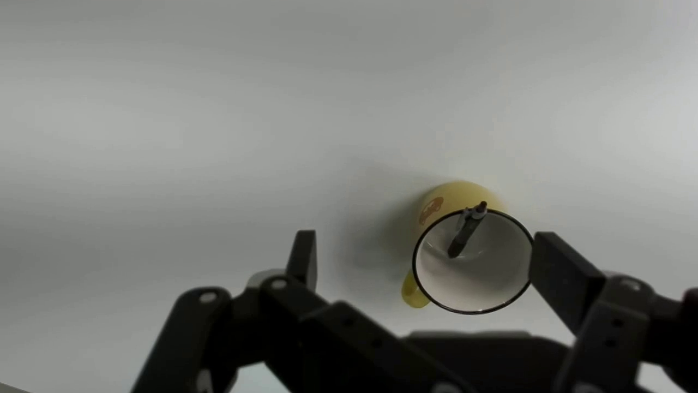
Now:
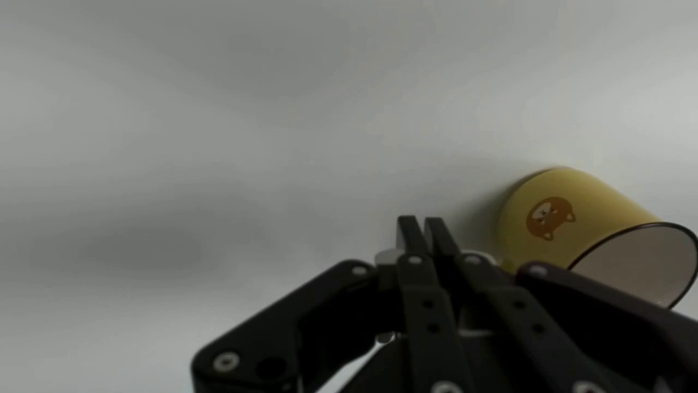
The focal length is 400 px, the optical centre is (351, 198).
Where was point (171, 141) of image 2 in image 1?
[186, 139]
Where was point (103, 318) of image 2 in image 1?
[142, 260]
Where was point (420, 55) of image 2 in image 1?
[335, 89]
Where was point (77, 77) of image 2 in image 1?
[138, 99]
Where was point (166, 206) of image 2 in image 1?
[182, 182]
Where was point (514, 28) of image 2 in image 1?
[397, 71]
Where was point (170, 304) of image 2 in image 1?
[182, 256]
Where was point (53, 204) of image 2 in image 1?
[120, 176]
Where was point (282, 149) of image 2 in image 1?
[251, 148]
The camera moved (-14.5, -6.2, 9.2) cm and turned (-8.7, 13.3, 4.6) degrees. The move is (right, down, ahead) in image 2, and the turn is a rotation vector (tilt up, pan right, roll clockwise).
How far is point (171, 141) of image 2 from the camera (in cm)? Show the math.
Same point in image 1: (186, 139)
Lens distortion: small
Without the rotation = (186, 139) rotated by (8.7, -13.3, -4.6) degrees = (47, 82)
Shift in x = 47 - 171 = -124 px
Pixels from centre = 47 - 351 = -304 px
Depth = (focal length * move right - pixels from centre * move ahead) / shift = (400 * (-14.5) - (-304) * 9.2) / (-124) = (-5800 - (-2796.8)) / (-124) = -3003.2 / (-124) = 24.2 cm
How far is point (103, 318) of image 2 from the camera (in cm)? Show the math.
Same point in image 1: (142, 260)
Lens distortion: small
Without the rotation = (142, 260) rotated by (8.7, -13.3, -4.6) degrees = (14, 227)
Shift in y = 227 - 318 = -91 px
Pixels from centre = 227 - 198 = 29 px
Depth = (focal length * move down - pixels from centre * move ahead) / shift = (400 * (-6.2) - 29 * 9.2) / (-91) = (-2480 - 266.8) / (-91) = -2746.8 / (-91) = 30.2 cm
